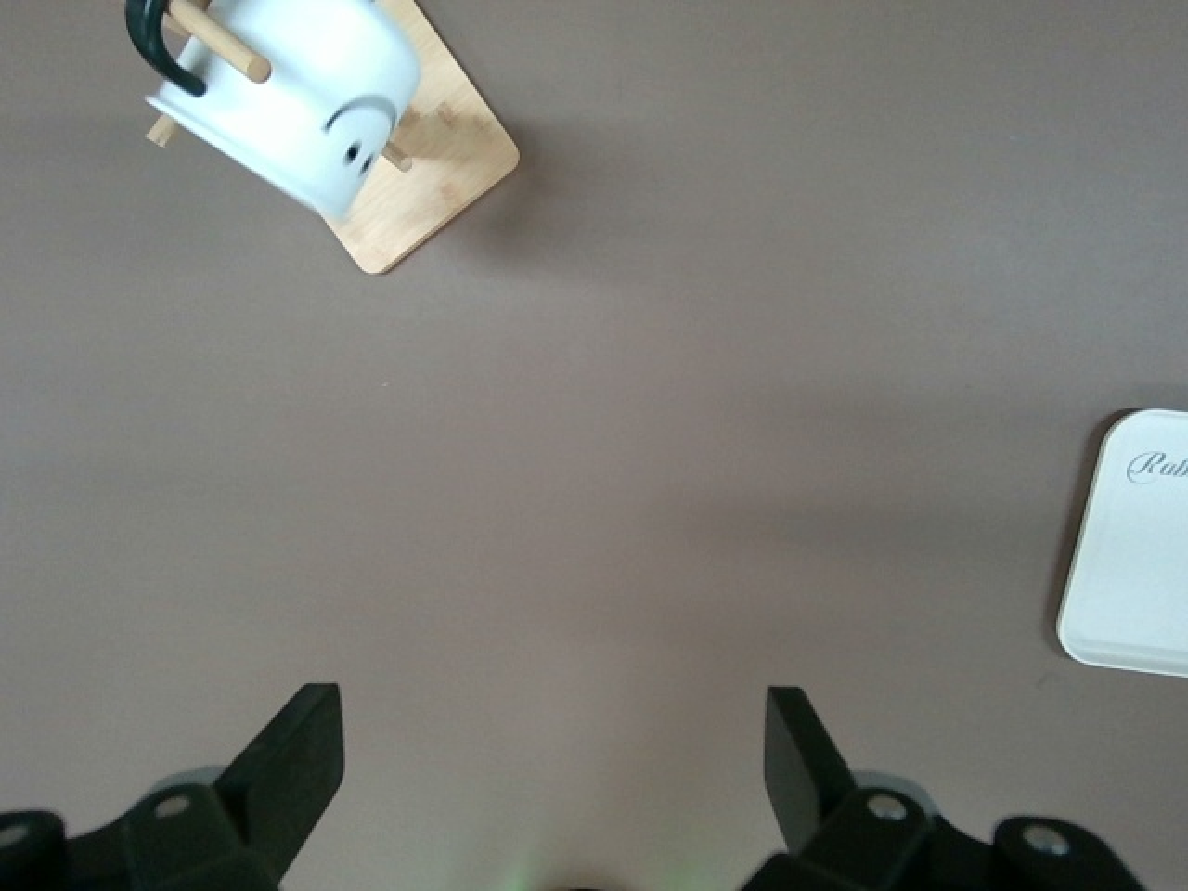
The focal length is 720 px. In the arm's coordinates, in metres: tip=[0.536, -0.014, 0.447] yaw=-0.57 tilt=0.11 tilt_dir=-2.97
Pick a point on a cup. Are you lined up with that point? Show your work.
Cup: at (310, 129)
Going straight down, the gripper lands at: (629, 441)
Offset right in the image ~ -0.122 m
Offset up in the image ~ 0.179 m
Image right, in the arm's axes = (cos(yaw), sin(yaw)) = (cos(-0.57), sin(-0.57)) = (0.842, -0.540)
Image up, in the arm's axes = (-sin(yaw), cos(yaw)) = (0.540, 0.842)
Move = offset right * image right + offset up * image up = -0.122 * (0.842, -0.540) + 0.179 * (0.540, 0.842) = (-0.006, 0.217) m
New position = tip + move = (0.536, -0.014) + (-0.006, 0.217) = (0.530, 0.203) m
Length of the move = sqrt((-0.006)**2 + 0.217**2) = 0.217 m
Lined up (within 0.02 m)? 0.217 >= 0.02, so no
